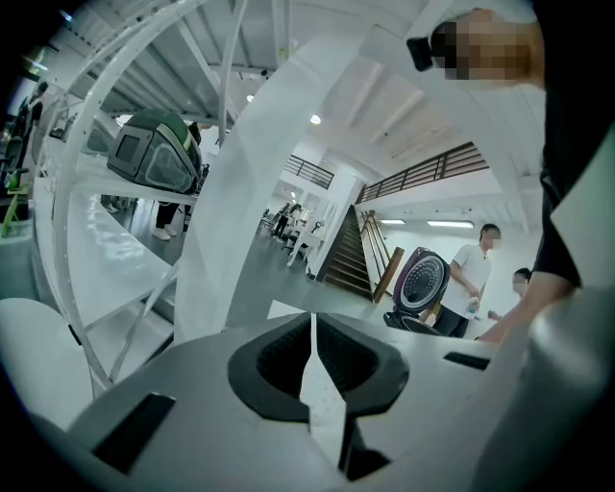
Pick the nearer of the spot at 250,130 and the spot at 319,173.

spot at 250,130

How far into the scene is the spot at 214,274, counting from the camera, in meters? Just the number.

0.511

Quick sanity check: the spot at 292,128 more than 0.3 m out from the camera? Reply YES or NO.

YES

